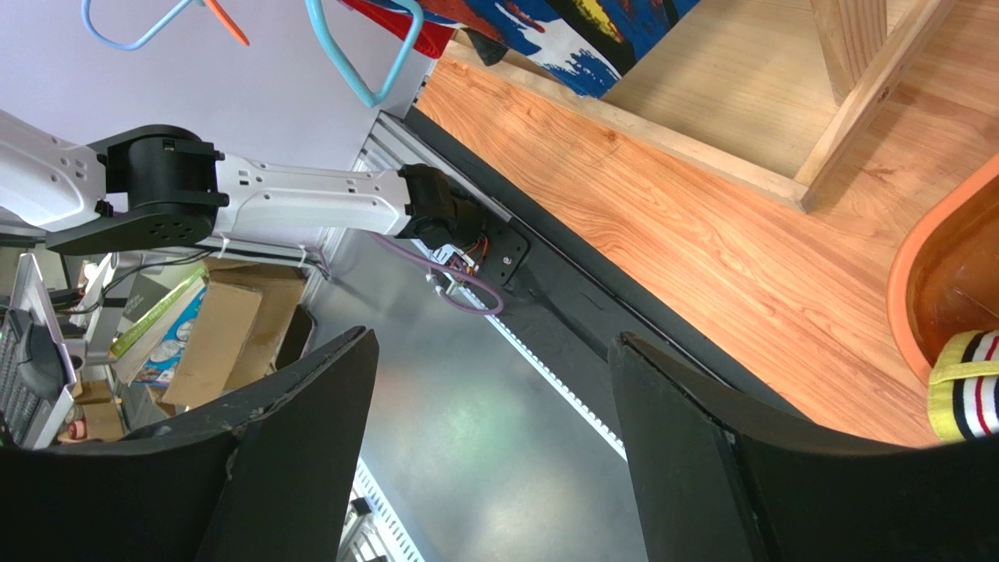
Question: Is the cloth located at <962, 396> further left than the gripper is?
Answer: no

Question: Could you estimate how far the cloth located at <962, 396> is from the camera?
Answer: I'd estimate 23.8 cm.

